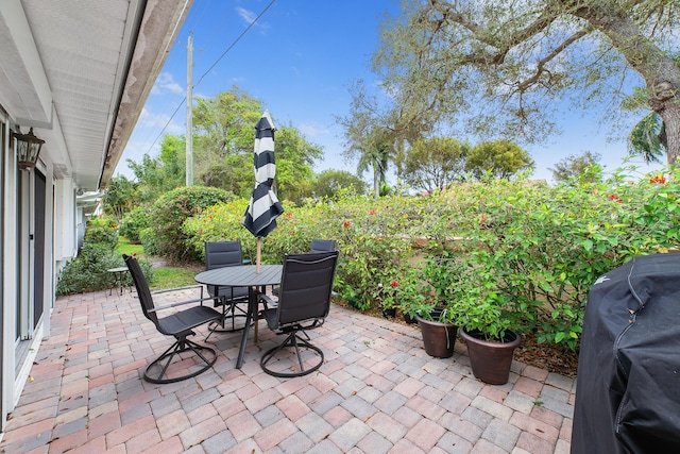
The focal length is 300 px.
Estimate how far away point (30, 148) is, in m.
2.453
